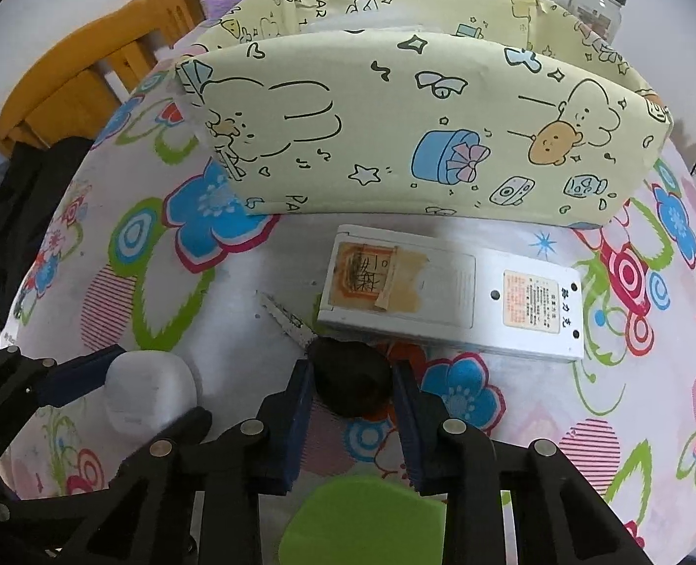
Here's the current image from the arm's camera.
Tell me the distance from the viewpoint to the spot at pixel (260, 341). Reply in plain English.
The spot at pixel (260, 341) has a depth from the camera of 127 millimeters.
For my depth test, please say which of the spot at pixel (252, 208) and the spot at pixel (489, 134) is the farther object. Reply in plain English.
Seen from the camera, of the spot at pixel (252, 208) and the spot at pixel (489, 134) the further one is the spot at pixel (252, 208).
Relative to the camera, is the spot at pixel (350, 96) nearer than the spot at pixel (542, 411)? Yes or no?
Yes
